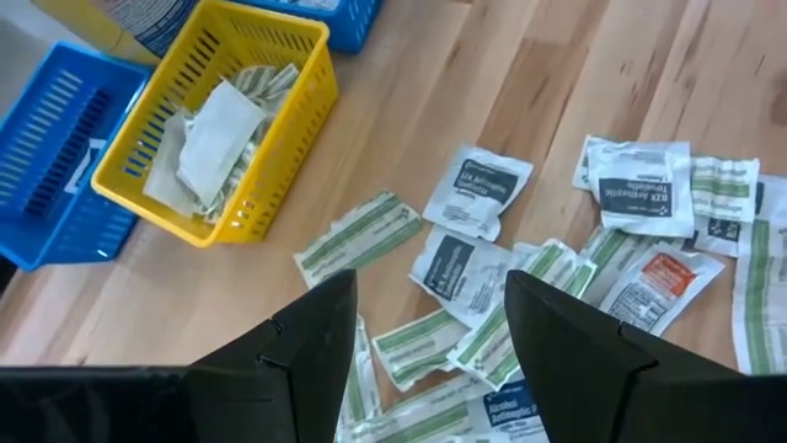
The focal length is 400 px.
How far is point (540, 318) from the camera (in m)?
0.084
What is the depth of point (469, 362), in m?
0.208
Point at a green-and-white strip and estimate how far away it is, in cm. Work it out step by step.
Pixel: (384, 222)
Opposite edges: (301, 272), (409, 207)
Span in the image = sqrt((409 - 301)^2 + (272 - 207)^2) = 126 px
Real span: about 8.3 cm
Depth = focal length * real span / span in the image = 400 * 8.3 / 126 = 26.3 cm
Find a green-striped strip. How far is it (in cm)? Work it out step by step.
Pixel: (422, 327)
Opposite edges: (378, 348), (451, 315)
Span in the image = sqrt((451 - 378)^2 + (348 - 315)^2) = 80 px
Real span: about 4.6 cm
Depth = focal length * real span / span in the image = 400 * 4.6 / 80 = 23.0 cm
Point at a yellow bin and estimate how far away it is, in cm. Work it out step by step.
Pixel: (236, 37)
Opposite edges: (153, 76), (302, 159)
Span in the image = sqrt((302 - 153)^2 + (159 - 76)^2) = 171 px
Real span: about 11.5 cm
Depth = focal length * real span / span in the image = 400 * 11.5 / 171 = 26.9 cm
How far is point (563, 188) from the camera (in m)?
0.235
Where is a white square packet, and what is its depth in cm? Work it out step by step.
Pixel: (485, 177)
Opposite edges: (456, 231), (497, 155)
Span in the image = sqrt((497 - 456)^2 + (231 - 155)^2) = 86 px
Real span: about 5.4 cm
Depth = focal length * real span / span in the image = 400 * 5.4 / 86 = 25.1 cm
